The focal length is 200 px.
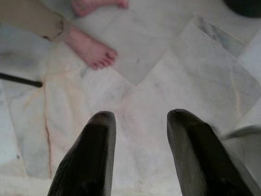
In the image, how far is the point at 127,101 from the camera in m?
0.68

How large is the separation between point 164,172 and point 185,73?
329 mm

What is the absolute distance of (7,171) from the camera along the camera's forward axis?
74.0cm

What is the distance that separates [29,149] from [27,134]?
5.6cm

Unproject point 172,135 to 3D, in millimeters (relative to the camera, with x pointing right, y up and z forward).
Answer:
(19, -17, 92)

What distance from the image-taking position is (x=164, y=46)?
683 mm

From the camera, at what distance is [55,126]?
2.360ft

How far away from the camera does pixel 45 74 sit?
2.461 feet

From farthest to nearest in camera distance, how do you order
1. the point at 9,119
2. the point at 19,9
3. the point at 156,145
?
the point at 9,119, the point at 156,145, the point at 19,9

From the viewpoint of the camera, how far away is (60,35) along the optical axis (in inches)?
24.35

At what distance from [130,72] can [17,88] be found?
45.3cm

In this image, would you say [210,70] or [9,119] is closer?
[210,70]

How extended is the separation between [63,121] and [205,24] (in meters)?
0.59

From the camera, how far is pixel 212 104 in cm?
63.8

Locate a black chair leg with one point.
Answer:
(4,75)

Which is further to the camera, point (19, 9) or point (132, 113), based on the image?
point (132, 113)

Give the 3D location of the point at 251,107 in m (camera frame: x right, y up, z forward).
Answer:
(0.372, -0.030, 0.619)

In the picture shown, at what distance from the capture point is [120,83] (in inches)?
27.24
